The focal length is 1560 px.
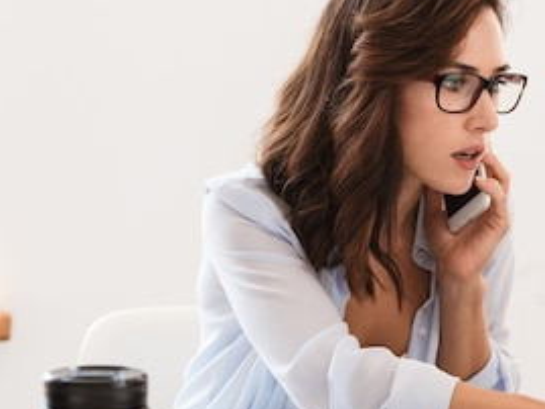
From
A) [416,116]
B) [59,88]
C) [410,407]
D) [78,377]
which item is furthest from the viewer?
[59,88]

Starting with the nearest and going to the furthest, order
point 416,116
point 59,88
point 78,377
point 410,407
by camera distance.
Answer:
point 78,377 < point 410,407 < point 416,116 < point 59,88

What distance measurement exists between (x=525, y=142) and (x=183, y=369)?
3.41 ft

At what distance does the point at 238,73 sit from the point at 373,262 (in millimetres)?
889

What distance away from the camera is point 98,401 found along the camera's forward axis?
1193 mm

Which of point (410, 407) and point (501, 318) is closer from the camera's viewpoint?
point (410, 407)

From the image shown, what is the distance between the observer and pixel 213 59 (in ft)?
9.14

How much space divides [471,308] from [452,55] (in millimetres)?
329

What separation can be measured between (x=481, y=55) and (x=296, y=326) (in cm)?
42

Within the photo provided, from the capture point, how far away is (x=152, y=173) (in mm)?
2771

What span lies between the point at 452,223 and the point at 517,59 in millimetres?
988

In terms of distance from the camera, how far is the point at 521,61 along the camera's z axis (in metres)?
2.92

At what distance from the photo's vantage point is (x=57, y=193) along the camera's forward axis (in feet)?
8.94

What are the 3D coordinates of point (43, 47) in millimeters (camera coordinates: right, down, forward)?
(-389, -267, 2692)

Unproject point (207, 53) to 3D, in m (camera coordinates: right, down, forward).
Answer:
(-0.11, -0.27, 2.78)

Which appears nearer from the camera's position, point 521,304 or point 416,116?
point 416,116

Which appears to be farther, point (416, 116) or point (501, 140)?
point (501, 140)

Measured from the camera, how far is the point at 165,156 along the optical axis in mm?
2774

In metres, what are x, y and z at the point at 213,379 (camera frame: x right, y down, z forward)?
(-0.07, 0.22, 1.97)

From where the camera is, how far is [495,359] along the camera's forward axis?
6.63 ft

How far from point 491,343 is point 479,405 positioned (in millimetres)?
414

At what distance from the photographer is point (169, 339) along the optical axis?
2.16 meters

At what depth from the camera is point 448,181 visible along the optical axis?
1922mm
